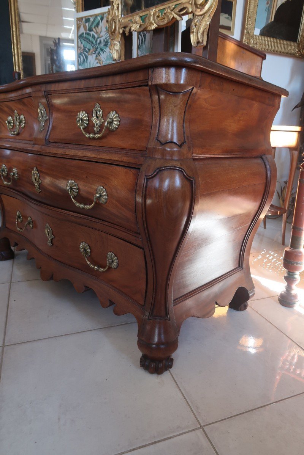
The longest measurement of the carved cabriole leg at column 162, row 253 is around 0.6 metres.
